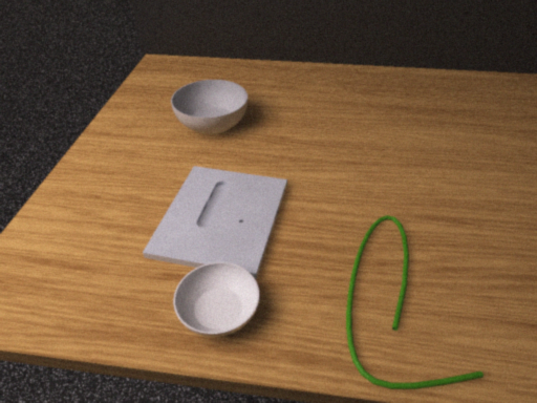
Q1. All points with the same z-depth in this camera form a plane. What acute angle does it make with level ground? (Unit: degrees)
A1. 47 degrees

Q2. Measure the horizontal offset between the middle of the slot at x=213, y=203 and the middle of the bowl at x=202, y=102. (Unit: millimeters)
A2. 244 millimeters

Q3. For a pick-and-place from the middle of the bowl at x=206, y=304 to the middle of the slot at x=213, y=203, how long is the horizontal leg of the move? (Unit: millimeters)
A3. 182 millimeters

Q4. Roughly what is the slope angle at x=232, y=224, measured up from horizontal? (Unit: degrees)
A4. 0 degrees

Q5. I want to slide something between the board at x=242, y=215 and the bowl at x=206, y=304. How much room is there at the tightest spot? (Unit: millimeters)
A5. 10 millimeters

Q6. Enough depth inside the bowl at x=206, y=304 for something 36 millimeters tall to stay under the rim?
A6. no

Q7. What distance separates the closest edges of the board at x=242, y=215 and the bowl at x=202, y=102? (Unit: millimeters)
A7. 87 millimeters

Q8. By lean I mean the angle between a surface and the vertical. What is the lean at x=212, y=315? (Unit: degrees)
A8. 90 degrees

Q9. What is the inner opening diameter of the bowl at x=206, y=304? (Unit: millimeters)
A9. 97 millimeters

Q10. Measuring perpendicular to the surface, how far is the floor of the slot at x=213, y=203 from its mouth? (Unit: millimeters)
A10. 8 millimeters

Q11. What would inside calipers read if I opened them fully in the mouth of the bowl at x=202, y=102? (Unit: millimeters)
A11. 138 millimeters

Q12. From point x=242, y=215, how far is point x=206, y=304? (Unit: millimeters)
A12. 153 millimeters

